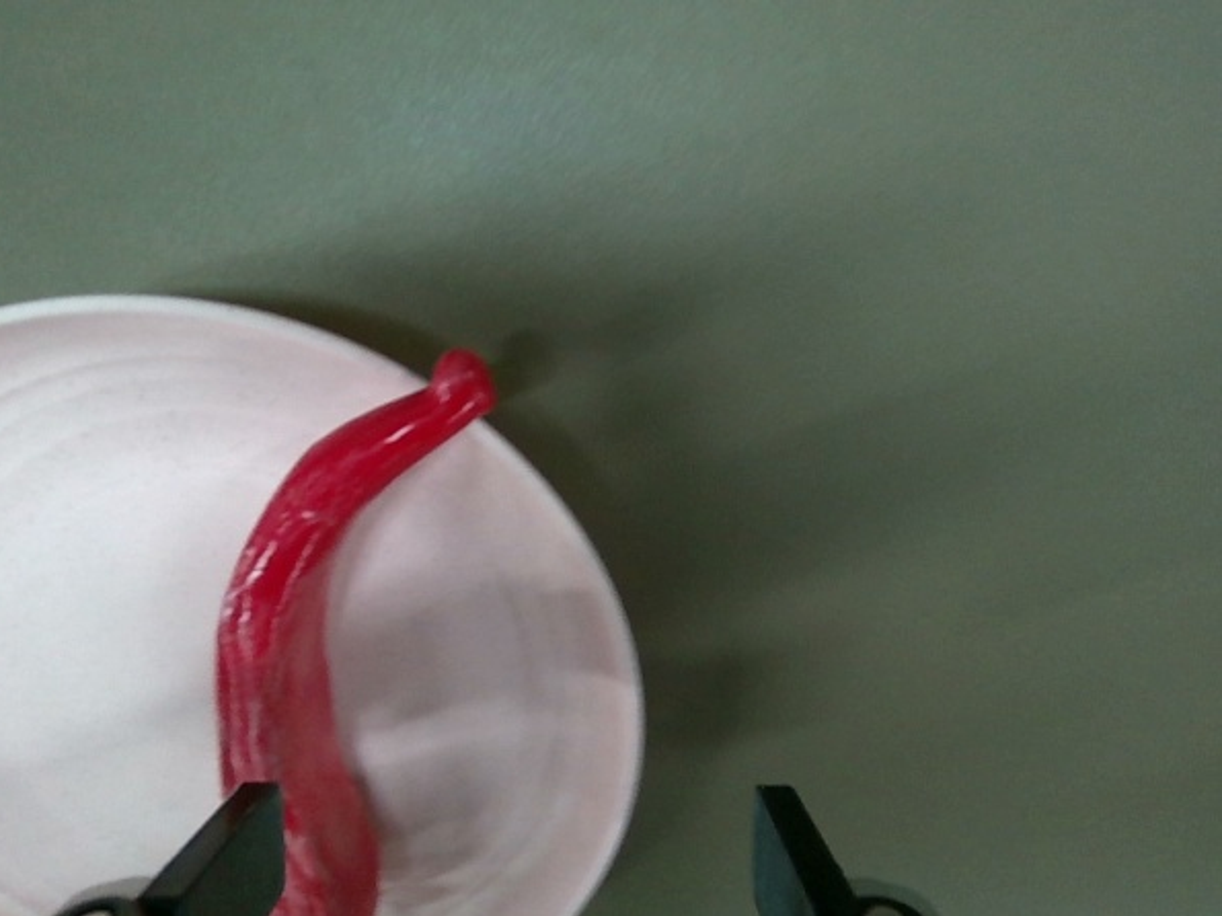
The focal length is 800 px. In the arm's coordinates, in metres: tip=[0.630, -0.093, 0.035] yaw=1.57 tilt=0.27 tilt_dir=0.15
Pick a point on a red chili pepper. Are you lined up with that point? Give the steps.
Red chili pepper: at (274, 682)
Where the gripper would land: (523, 703)
Offset right in the image ≈ -0.054 m
Offset up in the image ≈ 0.020 m
Image right, in the arm's axes = (cos(yaw), sin(yaw)) = (cos(1.57), sin(1.57)) = (0.001, 1.000)
Image up, in the arm's axes = (-sin(yaw), cos(yaw)) = (-1.000, 0.001)
Move = offset right · image right + offset up · image up = -0.054 · (0.001, 1.000) + 0.020 · (-1.000, 0.001) = (-0.020, -0.054) m
Goal = tip + move = (0.630, -0.093) + (-0.020, -0.054) = (0.610, -0.147) m
Length of the move = √((-0.020)² + (-0.054)²) = 0.058 m
Lined up (within 0.02 m)? 0.058 ≥ 0.02, so no
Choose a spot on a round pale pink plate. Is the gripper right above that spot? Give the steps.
Round pale pink plate: at (101, 442)
Where the gripper would land: (523, 703)
Offset right in the image ≈ -0.088 m
Offset up in the image ≈ 0.070 m
Image right, in the arm's axes = (cos(yaw), sin(yaw)) = (cos(1.57), sin(1.57)) = (0.001, 1.000)
Image up, in the arm's axes = (-sin(yaw), cos(yaw)) = (-1.000, 0.001)
Move = offset right · image right + offset up · image up = -0.088 · (0.001, 1.000) + 0.070 · (-1.000, 0.001) = (-0.070, -0.088) m
Goal = tip + move = (0.630, -0.093) + (-0.070, -0.088) = (0.560, -0.181) m
Length of the move = √((-0.070)² + (-0.088)²) = 0.112 m
Lined up (within 0.02 m)? 0.112 ≥ 0.02, so no
